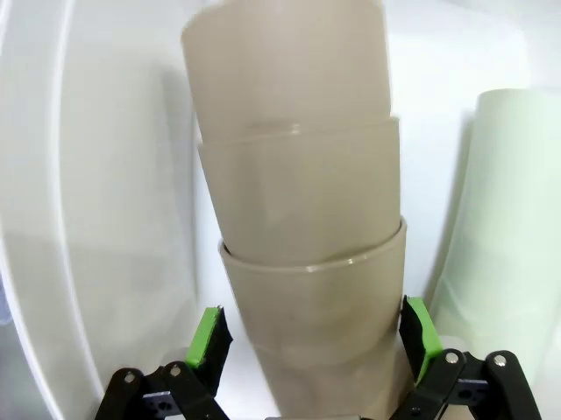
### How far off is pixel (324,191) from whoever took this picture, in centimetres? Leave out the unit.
10

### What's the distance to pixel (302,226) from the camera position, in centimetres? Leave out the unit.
10

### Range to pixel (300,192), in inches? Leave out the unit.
4

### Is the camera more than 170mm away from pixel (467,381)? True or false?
false

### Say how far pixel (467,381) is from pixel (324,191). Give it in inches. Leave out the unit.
3

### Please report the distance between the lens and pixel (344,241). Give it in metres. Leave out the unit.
0.10

